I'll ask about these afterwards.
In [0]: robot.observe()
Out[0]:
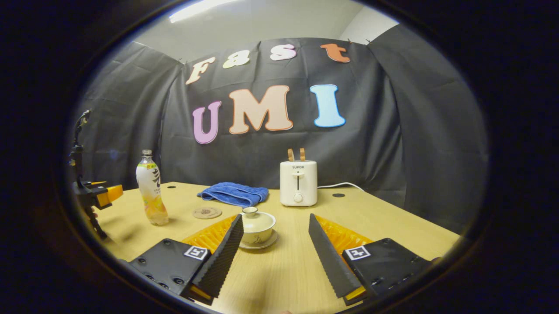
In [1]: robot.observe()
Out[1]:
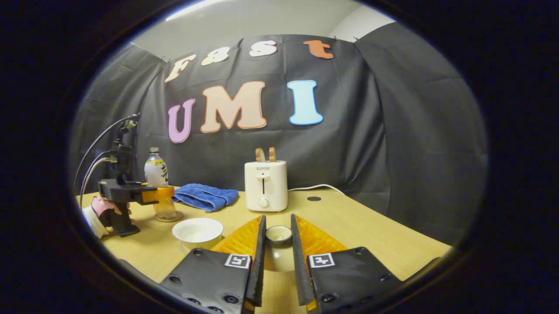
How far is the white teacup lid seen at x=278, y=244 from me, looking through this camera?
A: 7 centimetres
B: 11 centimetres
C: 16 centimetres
B

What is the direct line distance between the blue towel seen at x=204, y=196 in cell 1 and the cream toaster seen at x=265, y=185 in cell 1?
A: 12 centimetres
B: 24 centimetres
B

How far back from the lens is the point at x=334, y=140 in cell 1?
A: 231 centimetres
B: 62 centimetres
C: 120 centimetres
B

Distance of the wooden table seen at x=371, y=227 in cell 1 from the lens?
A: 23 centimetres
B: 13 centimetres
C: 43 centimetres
A

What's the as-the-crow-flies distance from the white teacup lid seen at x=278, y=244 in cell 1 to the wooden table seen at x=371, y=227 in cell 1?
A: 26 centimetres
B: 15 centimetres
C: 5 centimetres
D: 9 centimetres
A

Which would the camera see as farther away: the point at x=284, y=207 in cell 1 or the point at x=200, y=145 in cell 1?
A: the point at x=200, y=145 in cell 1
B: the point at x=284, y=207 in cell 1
A

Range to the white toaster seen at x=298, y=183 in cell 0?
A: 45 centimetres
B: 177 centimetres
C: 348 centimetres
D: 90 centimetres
A

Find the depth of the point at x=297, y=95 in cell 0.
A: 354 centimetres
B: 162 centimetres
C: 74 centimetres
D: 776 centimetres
C

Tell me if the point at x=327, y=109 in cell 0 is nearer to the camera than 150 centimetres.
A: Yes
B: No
A

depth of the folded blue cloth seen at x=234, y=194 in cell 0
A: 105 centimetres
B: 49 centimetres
B

